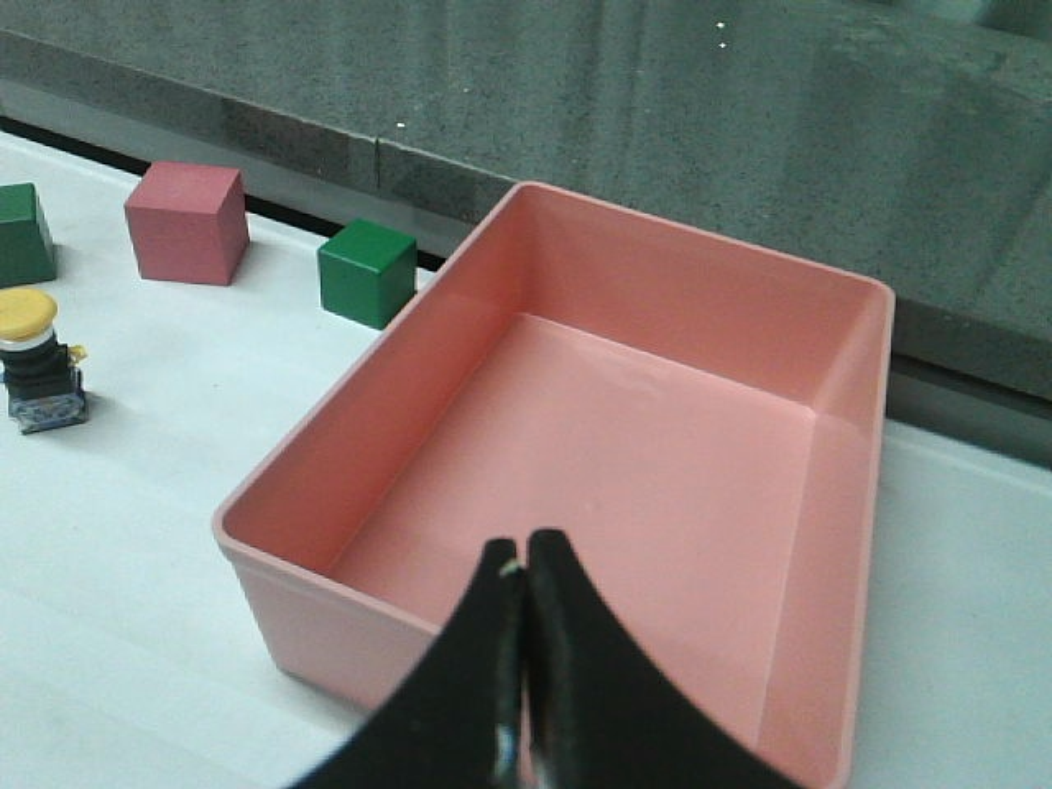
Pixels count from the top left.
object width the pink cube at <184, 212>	7.6 cm
